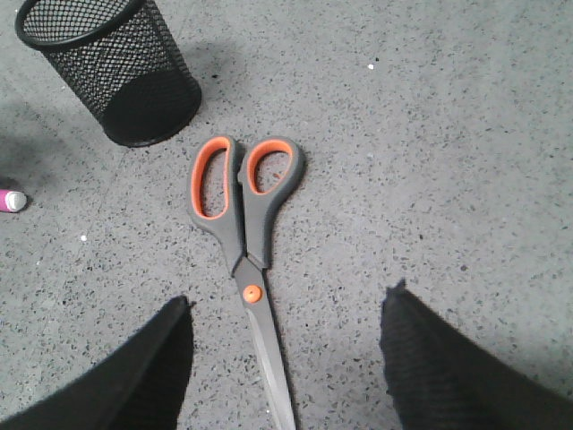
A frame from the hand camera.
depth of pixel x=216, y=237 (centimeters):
26.5
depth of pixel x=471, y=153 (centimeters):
26.6
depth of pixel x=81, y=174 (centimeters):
33.3
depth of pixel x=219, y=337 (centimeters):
23.8
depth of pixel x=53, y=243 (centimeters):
30.2
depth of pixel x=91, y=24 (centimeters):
31.0
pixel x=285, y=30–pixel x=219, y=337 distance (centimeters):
26.2
